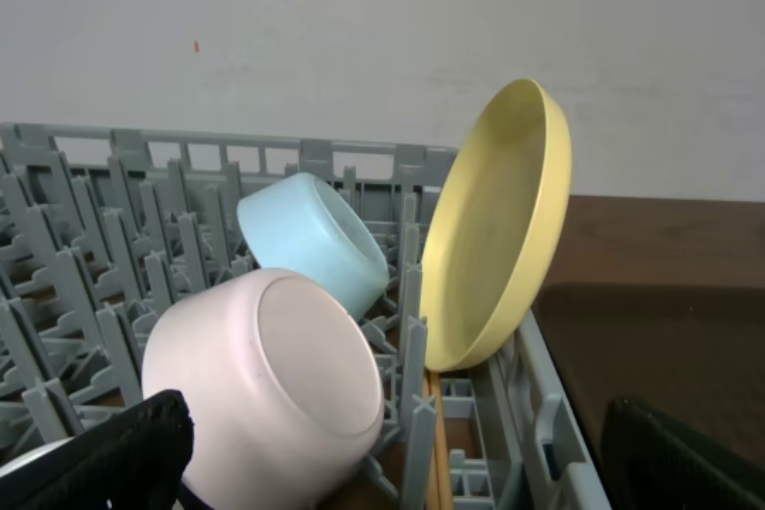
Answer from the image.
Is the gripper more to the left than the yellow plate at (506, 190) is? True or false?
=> True.
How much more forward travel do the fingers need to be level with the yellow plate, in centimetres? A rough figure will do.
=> Around 22 cm.
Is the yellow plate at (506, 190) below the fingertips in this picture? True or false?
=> False.
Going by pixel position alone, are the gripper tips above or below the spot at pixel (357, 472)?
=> Above.
